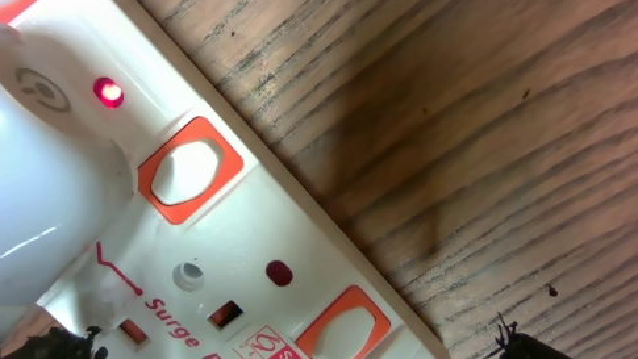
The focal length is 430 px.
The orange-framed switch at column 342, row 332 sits 10.3 cm from the camera.
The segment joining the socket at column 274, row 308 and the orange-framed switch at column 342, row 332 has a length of 1.8 cm.
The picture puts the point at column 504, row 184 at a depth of 11.8 cm.
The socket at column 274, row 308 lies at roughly 10.1 cm from the camera.
